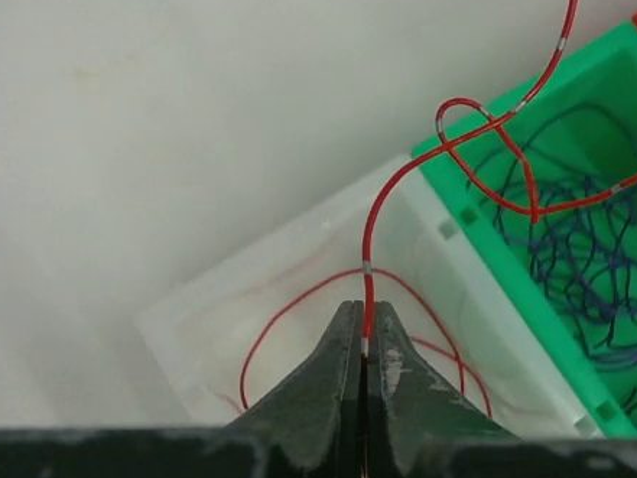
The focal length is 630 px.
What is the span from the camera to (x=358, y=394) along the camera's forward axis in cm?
9.1

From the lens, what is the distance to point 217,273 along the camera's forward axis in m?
0.23

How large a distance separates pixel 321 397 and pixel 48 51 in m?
0.31

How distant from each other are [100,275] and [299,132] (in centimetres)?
12.1

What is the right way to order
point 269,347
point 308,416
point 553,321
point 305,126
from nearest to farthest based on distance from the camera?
point 308,416 → point 553,321 → point 269,347 → point 305,126

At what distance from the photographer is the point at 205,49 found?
13.35 inches

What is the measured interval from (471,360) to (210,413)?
131 millimetres

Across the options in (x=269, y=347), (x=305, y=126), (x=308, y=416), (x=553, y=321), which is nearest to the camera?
(x=308, y=416)

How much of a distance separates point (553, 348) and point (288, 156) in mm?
166

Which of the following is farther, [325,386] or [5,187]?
[5,187]

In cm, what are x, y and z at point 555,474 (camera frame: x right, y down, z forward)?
(1.2, 1.2, 3.1)

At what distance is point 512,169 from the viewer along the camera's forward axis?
0.32 m

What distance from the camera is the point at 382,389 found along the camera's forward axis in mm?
91

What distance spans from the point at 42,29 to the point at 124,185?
0.10 metres

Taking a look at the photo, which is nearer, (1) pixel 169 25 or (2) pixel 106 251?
(2) pixel 106 251

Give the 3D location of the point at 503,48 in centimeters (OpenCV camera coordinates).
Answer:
(10.5, -10.8, 34.4)

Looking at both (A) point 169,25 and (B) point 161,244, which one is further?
(A) point 169,25

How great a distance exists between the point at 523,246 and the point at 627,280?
5.7cm

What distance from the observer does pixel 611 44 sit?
0.26 meters

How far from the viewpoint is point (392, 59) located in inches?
13.40

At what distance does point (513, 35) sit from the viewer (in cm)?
34.6

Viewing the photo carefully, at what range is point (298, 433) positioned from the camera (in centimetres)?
7.5

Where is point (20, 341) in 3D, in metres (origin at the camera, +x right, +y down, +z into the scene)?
(-0.137, 0.047, 0.301)
